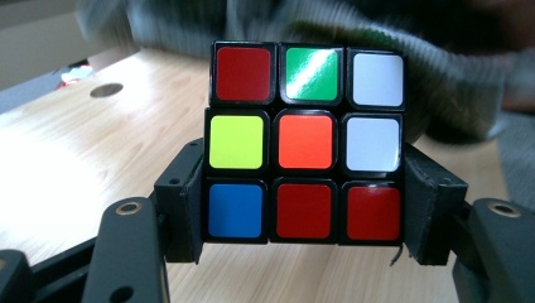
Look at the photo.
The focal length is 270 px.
### Grasp planning: width of the multicoloured plastic puzzle cube?
61 mm

### distance camera the multicoloured plastic puzzle cube
84 mm

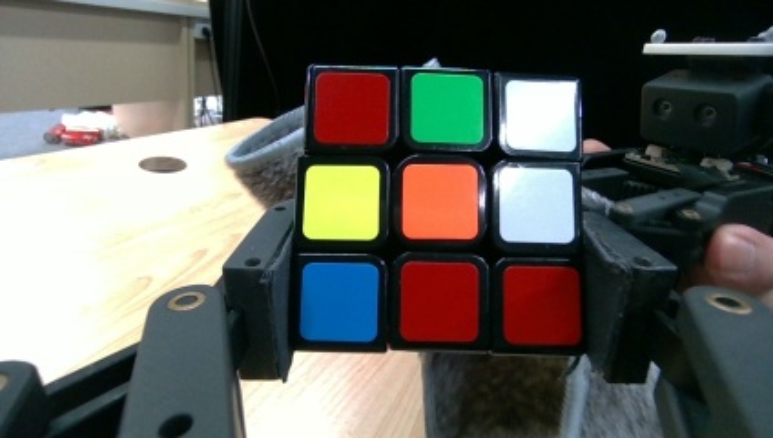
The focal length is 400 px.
### distance camera the multicoloured plastic puzzle cube
84 mm

